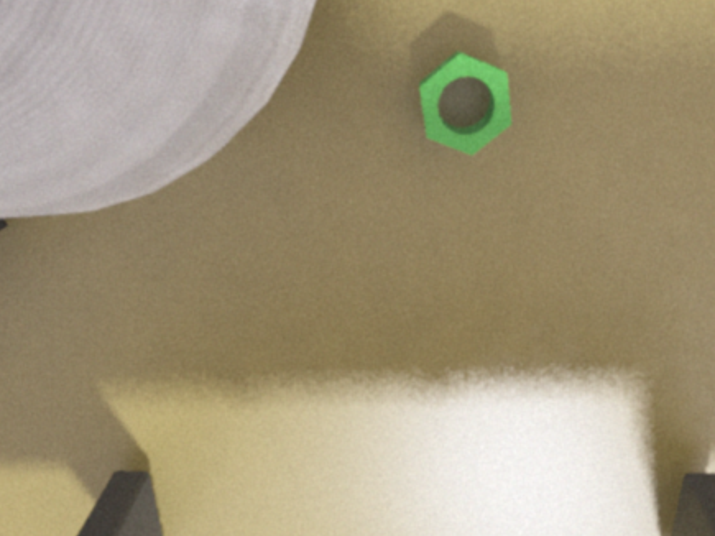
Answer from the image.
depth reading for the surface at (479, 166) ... 0.116 m
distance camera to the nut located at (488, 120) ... 0.107 m
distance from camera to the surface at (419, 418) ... 0.133 m
